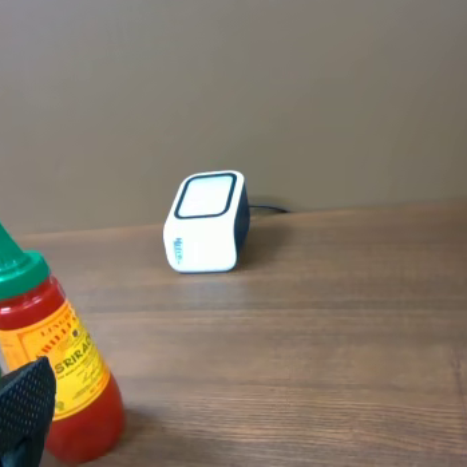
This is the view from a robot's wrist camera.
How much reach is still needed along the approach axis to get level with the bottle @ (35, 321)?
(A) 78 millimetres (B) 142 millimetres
B
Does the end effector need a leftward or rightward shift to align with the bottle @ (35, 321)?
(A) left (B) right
A
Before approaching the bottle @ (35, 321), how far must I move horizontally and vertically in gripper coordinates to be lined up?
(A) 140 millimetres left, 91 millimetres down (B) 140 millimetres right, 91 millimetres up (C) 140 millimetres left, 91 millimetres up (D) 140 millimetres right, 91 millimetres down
A
